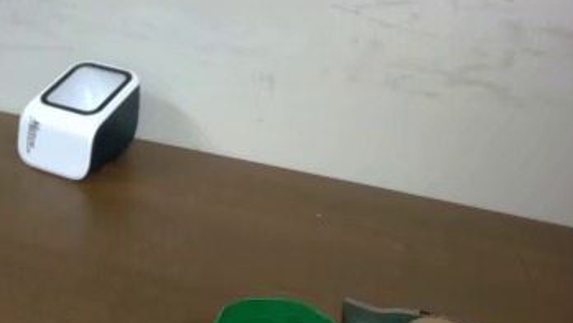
camera depth of point <549, 149> (inches):
24.2
viewer distance to point <545, 76> (inches):
23.1
point <435, 295> range from camera (inches):
18.1
Euclidean distance point <242, 315> to point <549, 149> (inches):
18.6
point <208, 20> depth (from camera) (inches):
23.4
point <435, 295>–point <208, 20> distance (inches):
14.3
point <242, 315> range from camera (inches):
9.9
